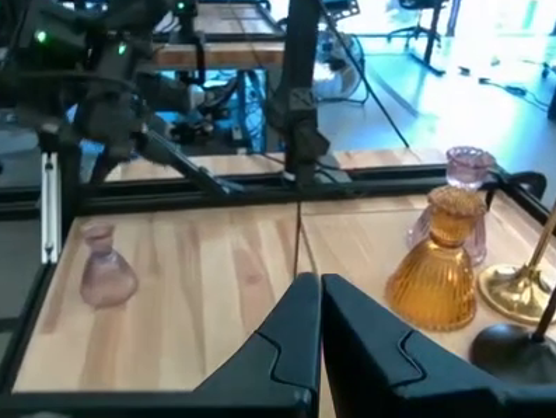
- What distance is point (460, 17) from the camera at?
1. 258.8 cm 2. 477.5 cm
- 2.
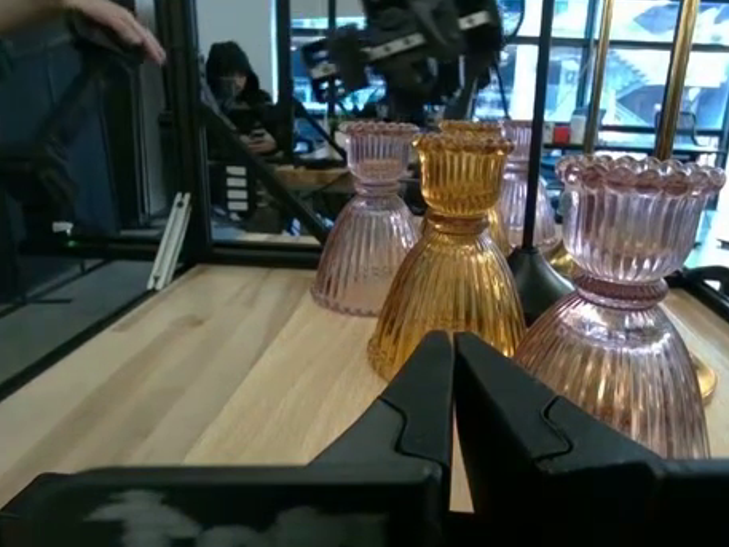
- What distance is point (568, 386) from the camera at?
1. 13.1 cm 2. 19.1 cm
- 1.
